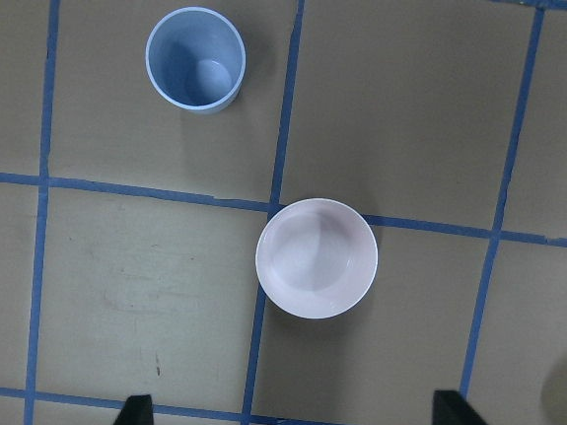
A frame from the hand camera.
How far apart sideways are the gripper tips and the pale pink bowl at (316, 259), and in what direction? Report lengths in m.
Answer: My estimate is 0.053 m to the right.
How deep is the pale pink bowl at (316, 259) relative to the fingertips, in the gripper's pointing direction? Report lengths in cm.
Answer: Roughly 32.8 cm ahead of the tips.
